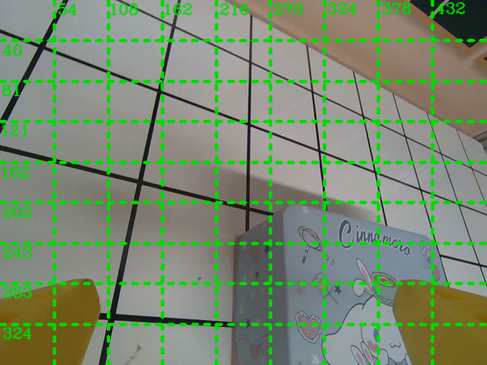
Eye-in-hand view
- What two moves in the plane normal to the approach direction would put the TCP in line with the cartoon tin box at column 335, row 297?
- Right 5.8 centimetres, down 7.9 centimetres
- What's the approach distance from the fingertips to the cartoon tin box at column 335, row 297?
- Around 7.2 centimetres
